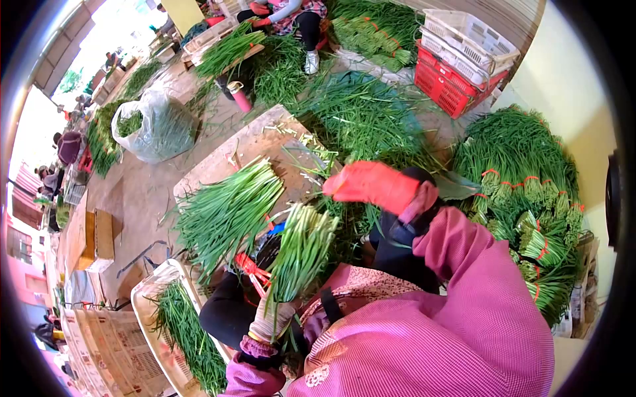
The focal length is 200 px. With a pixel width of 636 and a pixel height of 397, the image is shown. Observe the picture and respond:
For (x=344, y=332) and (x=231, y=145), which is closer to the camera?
(x=344, y=332)

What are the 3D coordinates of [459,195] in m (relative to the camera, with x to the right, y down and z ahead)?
(0.627, -0.024, 0.697)

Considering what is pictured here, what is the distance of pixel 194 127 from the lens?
1.206m

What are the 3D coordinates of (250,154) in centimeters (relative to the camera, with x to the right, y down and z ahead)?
(-23.6, -17.7, 73.5)

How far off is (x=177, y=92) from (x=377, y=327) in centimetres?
242.0

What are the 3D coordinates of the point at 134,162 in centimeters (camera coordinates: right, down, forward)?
(-170.3, -36.3, 135.6)

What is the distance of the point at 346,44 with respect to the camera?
1.252 metres

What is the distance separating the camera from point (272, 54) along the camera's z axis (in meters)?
1.070

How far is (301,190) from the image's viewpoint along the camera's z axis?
2.181 feet

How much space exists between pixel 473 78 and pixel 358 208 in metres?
0.909

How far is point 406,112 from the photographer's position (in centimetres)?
100.7

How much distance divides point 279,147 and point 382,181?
19.37 inches

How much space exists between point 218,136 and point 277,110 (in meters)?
0.666

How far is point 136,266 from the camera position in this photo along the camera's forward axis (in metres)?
1.011

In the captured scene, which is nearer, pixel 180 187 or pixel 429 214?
pixel 429 214

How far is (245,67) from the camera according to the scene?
1094 millimetres

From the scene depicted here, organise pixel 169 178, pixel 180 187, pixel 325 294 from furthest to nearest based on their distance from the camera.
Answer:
1. pixel 169 178
2. pixel 180 187
3. pixel 325 294

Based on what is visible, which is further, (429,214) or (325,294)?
(325,294)

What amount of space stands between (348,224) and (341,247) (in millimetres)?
94

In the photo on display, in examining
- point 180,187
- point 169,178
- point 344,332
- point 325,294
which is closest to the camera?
point 344,332

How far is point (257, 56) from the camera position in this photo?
1.070 metres

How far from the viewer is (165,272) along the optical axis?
24.20 inches

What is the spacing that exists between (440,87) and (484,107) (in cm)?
48.3
